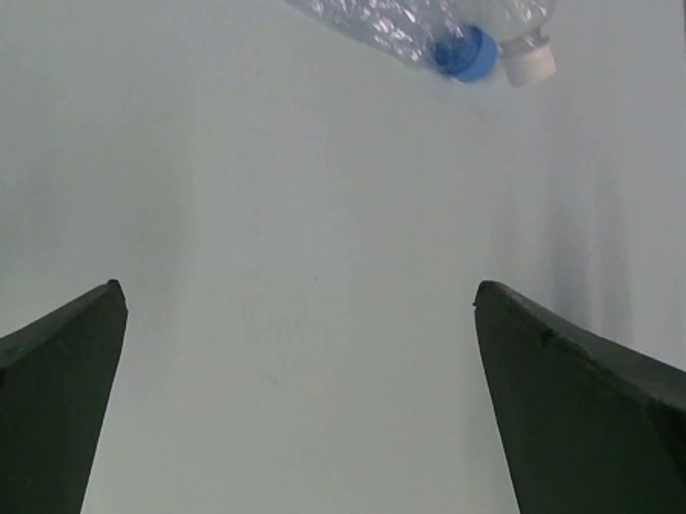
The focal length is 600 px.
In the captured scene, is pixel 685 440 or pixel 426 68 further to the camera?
pixel 426 68

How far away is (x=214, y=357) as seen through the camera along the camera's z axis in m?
0.271

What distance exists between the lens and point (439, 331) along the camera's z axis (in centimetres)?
38.1

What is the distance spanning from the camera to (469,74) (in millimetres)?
367

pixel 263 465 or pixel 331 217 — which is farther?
pixel 331 217

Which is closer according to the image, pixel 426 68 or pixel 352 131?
pixel 352 131

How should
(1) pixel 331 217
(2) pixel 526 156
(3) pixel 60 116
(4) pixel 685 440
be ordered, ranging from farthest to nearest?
1. (2) pixel 526 156
2. (1) pixel 331 217
3. (3) pixel 60 116
4. (4) pixel 685 440

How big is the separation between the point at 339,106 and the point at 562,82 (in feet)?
0.835

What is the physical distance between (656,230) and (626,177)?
0.082 meters

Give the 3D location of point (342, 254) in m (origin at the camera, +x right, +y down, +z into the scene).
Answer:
(-0.001, -0.002, 0.325)

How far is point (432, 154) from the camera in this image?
37.8 cm

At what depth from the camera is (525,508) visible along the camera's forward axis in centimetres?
12.2

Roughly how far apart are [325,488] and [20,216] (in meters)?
0.202

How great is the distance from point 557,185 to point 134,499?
1.254ft

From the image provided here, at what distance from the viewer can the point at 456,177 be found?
15.51 inches

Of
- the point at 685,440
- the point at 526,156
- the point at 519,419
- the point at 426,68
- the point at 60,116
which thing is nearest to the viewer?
the point at 685,440

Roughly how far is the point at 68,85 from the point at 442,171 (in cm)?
23.3

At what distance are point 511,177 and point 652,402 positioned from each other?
37.6cm

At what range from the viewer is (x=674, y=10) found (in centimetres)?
66.8

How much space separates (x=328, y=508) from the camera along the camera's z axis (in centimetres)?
31.8

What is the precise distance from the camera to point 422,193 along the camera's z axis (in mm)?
371

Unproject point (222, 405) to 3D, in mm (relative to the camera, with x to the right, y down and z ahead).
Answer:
(-55, 67, 274)

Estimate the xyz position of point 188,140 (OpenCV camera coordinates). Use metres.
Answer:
(-0.069, -0.052, 0.261)
